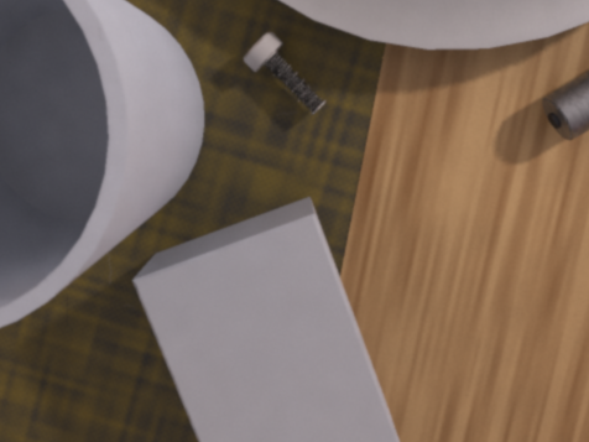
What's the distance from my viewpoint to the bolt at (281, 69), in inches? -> Roughly 7.9 inches.
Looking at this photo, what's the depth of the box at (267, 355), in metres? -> 0.185 metres from the camera.
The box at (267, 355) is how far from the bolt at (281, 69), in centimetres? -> 8.0 centimetres or so.
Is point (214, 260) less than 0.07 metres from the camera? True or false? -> False
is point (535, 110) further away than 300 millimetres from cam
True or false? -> False
